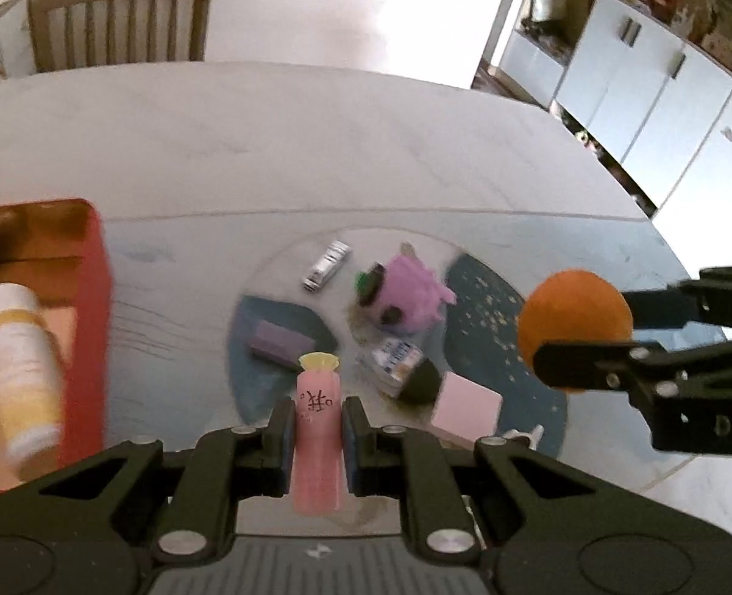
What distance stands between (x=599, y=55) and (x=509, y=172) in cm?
226.0

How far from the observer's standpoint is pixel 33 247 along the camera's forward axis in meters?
0.249

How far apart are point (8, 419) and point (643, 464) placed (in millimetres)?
413

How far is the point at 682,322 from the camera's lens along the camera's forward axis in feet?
0.561

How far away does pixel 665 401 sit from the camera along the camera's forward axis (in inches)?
4.02

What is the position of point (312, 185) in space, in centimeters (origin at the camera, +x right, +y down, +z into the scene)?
(-4.6, -9.8, 39.2)

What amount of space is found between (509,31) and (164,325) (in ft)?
10.602

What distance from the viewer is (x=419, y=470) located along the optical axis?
83 mm

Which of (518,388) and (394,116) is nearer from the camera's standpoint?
(518,388)

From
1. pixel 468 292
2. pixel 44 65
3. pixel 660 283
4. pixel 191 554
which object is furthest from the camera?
pixel 44 65

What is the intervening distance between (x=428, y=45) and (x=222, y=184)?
113.8 centimetres

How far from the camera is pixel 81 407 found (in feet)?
0.588

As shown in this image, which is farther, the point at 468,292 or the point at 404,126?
the point at 404,126

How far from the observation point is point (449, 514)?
0.067m

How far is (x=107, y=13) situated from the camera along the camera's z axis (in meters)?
0.813

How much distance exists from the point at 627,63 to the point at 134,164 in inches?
97.14

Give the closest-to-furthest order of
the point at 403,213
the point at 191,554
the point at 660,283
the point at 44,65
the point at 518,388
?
the point at 191,554 < the point at 518,388 < the point at 403,213 < the point at 660,283 < the point at 44,65

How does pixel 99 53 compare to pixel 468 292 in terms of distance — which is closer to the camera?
pixel 468 292

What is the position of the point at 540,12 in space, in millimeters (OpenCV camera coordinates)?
(1223, -1892, 2471)

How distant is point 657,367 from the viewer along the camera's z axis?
119 millimetres

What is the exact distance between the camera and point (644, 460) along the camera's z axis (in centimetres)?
29.5

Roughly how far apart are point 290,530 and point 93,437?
0.112 m

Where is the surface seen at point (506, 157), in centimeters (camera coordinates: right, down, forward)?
(17.3, -16.9, 52.1)
